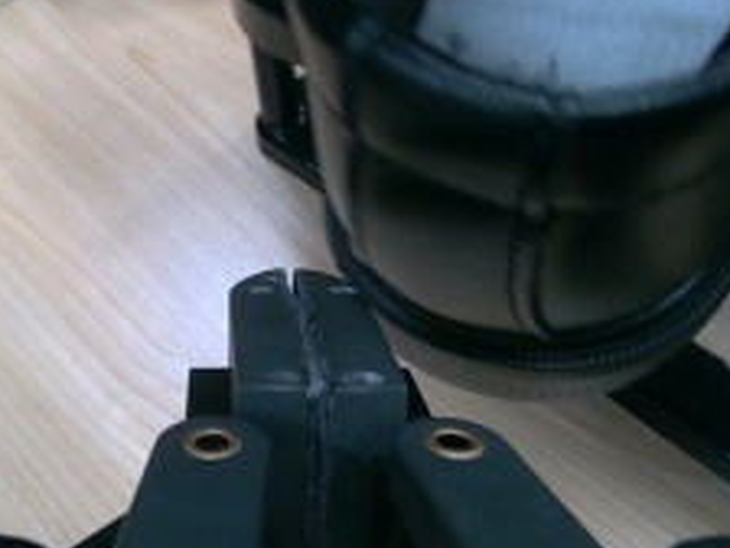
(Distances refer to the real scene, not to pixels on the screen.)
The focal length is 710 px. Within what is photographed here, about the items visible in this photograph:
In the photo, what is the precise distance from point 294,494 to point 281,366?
1.5cm

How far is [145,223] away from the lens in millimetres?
293

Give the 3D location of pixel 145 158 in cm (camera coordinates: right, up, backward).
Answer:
(-10.0, 5.3, -31.1)

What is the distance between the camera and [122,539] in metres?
0.057

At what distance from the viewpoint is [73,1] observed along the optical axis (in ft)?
1.204

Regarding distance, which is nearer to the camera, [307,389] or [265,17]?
[307,389]

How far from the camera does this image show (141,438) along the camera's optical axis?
246 millimetres

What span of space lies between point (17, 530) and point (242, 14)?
0.190 metres

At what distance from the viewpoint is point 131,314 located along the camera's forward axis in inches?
10.68

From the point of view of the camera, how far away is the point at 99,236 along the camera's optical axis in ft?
0.951

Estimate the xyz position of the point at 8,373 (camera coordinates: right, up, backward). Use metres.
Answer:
(-0.140, -0.039, -0.258)

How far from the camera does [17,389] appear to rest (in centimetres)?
25.4

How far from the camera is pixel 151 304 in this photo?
273mm

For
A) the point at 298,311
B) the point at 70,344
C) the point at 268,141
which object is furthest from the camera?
the point at 268,141

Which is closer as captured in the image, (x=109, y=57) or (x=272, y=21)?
(x=272, y=21)

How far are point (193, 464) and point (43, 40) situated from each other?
352 millimetres

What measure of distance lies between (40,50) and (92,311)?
0.538 feet

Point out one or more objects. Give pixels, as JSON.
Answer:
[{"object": "black shoe", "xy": [523, 210]}]
